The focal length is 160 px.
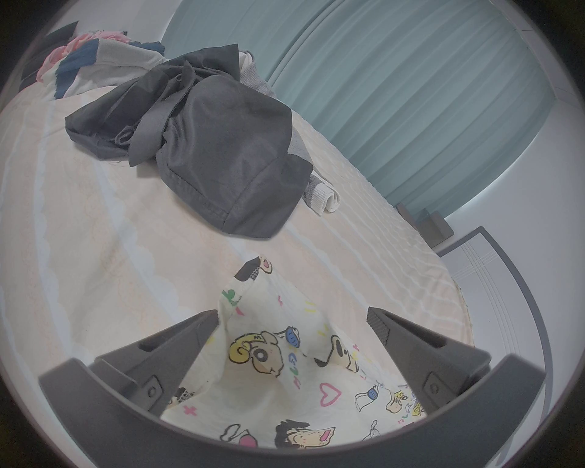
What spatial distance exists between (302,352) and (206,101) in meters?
0.217

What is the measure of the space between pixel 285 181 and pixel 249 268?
0.322 feet

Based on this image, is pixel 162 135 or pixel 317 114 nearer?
pixel 162 135

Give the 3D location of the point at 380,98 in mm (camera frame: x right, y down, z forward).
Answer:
(573, -885, 743)

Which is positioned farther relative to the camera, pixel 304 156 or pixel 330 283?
pixel 304 156

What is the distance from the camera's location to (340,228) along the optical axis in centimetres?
28.6

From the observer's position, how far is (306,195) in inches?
10.11

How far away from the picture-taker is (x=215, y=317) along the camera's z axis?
0.087 m

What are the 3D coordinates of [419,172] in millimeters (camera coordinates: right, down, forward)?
(977, -469, 961)

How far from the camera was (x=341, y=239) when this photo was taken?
0.264 metres

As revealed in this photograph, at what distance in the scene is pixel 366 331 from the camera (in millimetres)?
175

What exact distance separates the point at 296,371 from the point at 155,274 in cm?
12.5

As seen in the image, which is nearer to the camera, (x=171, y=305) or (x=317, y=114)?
(x=171, y=305)

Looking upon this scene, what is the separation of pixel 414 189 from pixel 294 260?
1.381 m

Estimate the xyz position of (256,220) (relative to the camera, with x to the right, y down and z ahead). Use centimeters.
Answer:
(-3.4, -1.3, 14.9)

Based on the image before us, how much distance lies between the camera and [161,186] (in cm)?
12.4

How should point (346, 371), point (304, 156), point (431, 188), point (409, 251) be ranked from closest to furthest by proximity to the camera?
point (346, 371), point (304, 156), point (409, 251), point (431, 188)

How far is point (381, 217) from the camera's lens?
0.532 m

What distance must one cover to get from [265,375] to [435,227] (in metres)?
1.427

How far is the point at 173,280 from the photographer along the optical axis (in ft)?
0.310

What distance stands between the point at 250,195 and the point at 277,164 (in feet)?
0.146

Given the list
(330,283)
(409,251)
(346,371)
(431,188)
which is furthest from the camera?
(431,188)

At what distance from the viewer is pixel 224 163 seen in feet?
0.393
